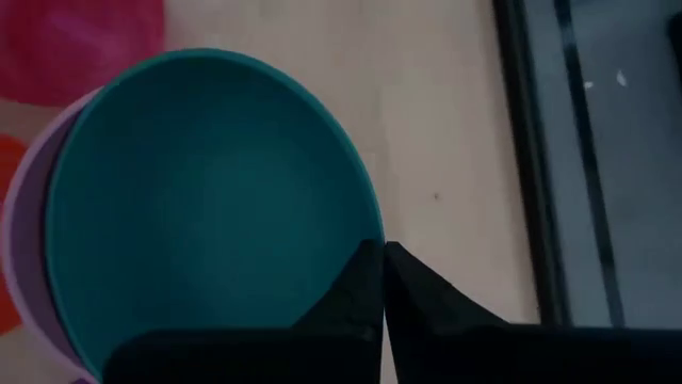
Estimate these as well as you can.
camera to point (x=525, y=68) distance pls
(Unit: centimetres) Answer in JSON.
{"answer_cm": 32.0}
Which is more close to camera, point (x=628, y=97) or point (x=506, y=196)? Answer in JSON.
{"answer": "point (x=506, y=196)"}
Which is closer to where the photo was taken from, point (x=631, y=101) or point (x=496, y=155)? Answer in JSON.
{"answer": "point (x=496, y=155)"}
What's the depth of point (x=518, y=27) in this frame in centimetres? Answer in JSON.
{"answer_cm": 31.8}
